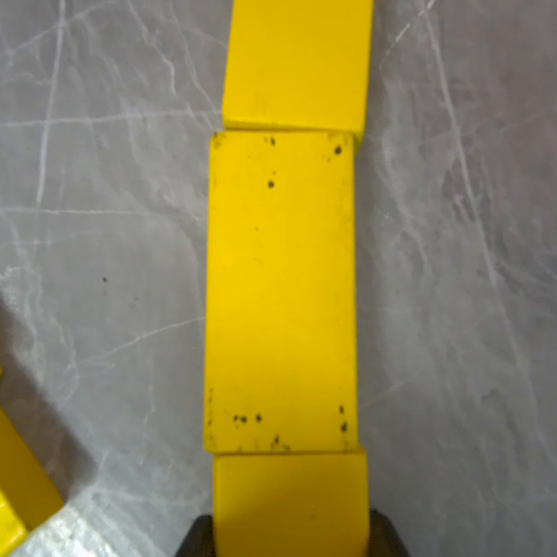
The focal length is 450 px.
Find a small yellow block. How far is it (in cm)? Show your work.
Position in the image: (291, 503)
Edge pixels: (215, 547), (366, 544)
Apparent size = sqrt((366 - 215)^2 + (547 - 544)^2) = 151 px
Physical size ≈ 2.9 cm
Depth = focal length * physical size / apparent size = 450 * 2.9 / 151 = 8.6 cm
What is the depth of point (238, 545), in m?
0.09
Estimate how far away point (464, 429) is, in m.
0.10
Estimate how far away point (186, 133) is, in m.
0.11
